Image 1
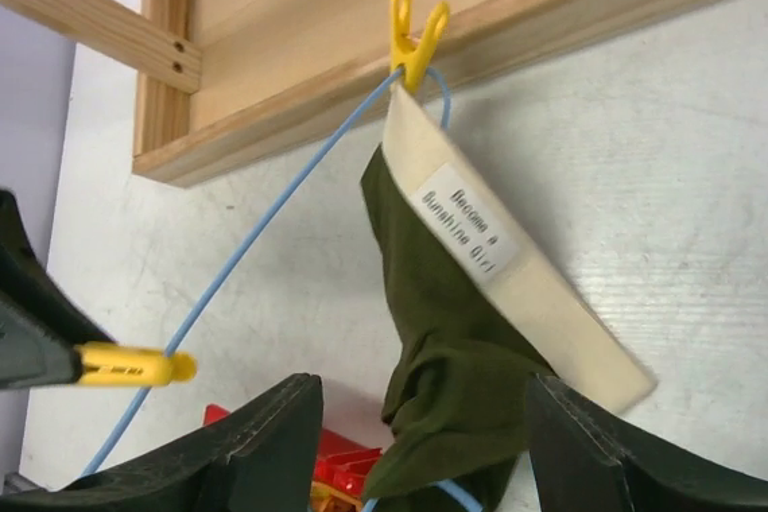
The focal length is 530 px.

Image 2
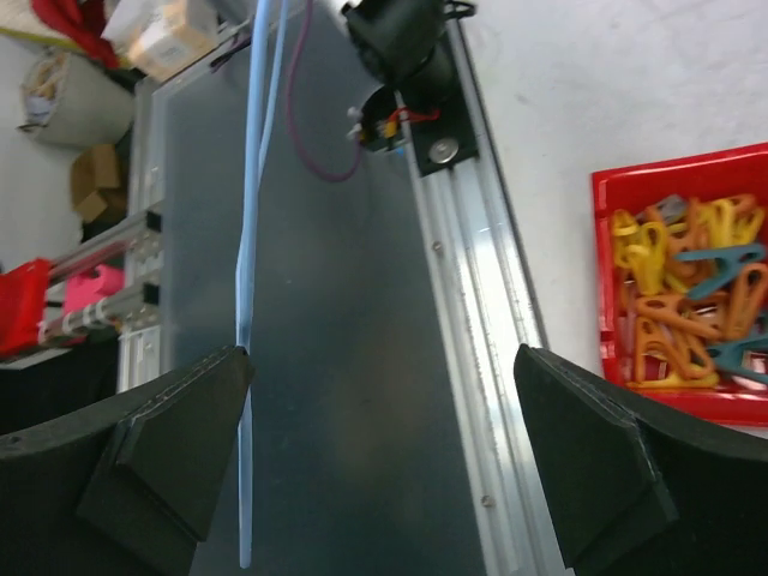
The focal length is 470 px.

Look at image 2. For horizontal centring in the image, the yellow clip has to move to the left.
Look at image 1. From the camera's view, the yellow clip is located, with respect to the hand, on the left.
